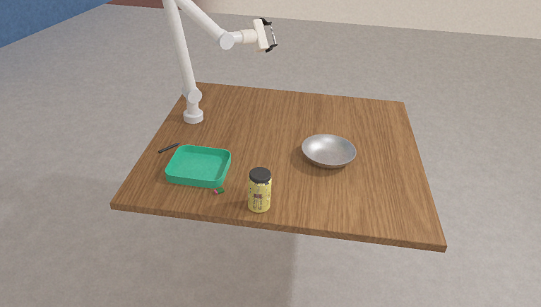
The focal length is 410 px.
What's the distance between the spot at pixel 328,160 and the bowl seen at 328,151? About 0.06 meters.
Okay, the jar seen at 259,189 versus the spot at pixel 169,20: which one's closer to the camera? The jar seen at 259,189.
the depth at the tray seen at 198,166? About 1.38 meters.
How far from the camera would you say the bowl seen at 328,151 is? About 1.49 meters.
